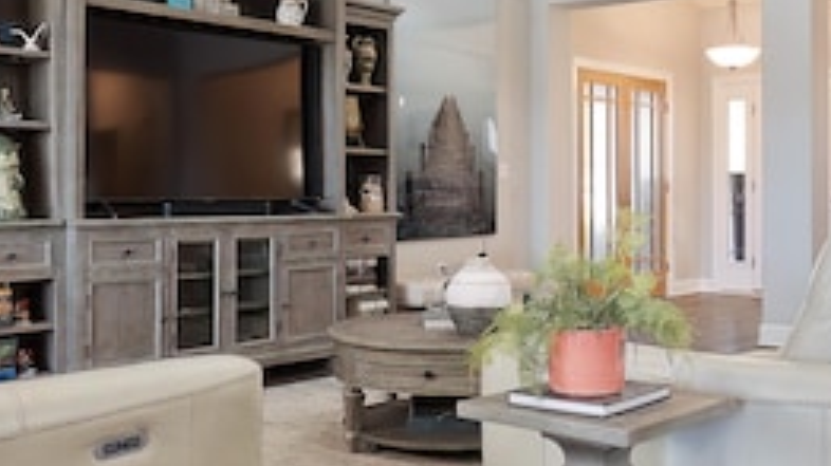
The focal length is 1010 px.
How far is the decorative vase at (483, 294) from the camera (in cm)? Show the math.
Edges: (455, 328), (508, 275)
True span ≈ 27.5 cm
Span in the image = √((508 − 455)² + (328 − 275)²) = 75 px
Distance = focal length × true span / span in the image = 1010 × 27.5 / 75 = 370.3 cm
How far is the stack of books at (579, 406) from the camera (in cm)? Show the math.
Edges: (510, 405), (670, 397)
True span ≈ 26.8 cm
Span in the image = √((670 − 510)² + (405 − 397)²) = 160 px
Distance = focal length × true span / span in the image = 1010 × 26.8 / 160 = 169.2 cm
